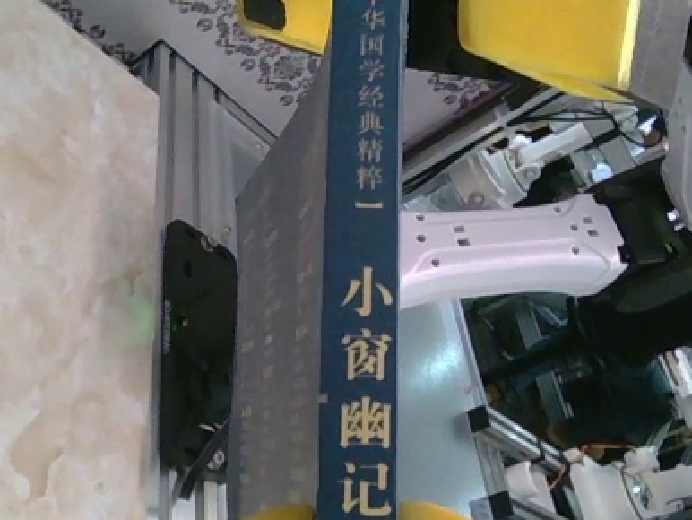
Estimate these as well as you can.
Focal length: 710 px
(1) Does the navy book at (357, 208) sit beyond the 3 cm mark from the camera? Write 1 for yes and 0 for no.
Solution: 1
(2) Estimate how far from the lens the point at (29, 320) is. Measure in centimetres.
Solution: roughly 39.6 cm
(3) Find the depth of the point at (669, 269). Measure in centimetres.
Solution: roughly 50.1 cm
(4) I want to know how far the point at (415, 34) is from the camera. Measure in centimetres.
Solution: roughly 24.5 cm
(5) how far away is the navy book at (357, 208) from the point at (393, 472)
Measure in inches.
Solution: roughly 1.1 in
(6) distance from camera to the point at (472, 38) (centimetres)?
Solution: roughly 14.6 cm
